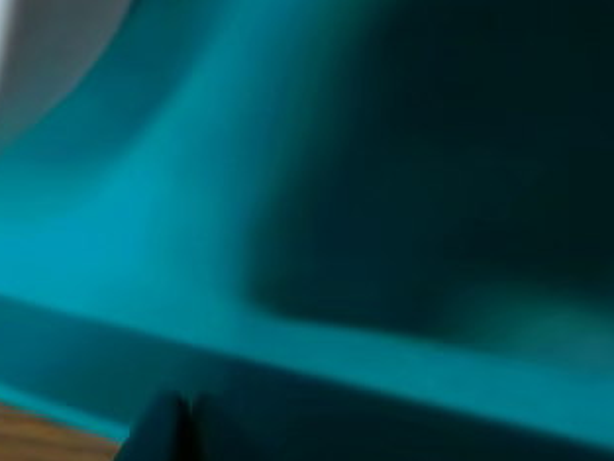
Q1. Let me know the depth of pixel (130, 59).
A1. About 10 cm from the camera.

